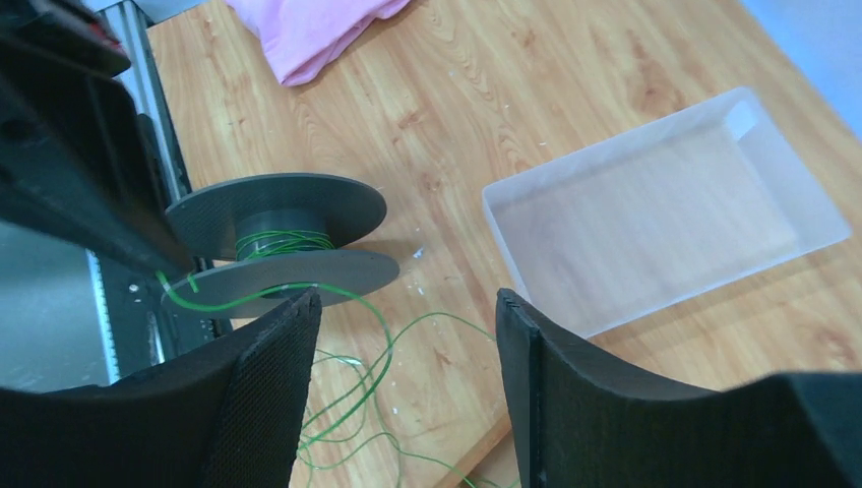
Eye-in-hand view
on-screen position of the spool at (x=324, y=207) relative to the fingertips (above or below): above
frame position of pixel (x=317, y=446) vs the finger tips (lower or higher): lower
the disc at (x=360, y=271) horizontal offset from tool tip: 2.1 inches left
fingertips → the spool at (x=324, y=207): 9.9 inches
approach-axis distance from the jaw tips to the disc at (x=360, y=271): 5.7 inches
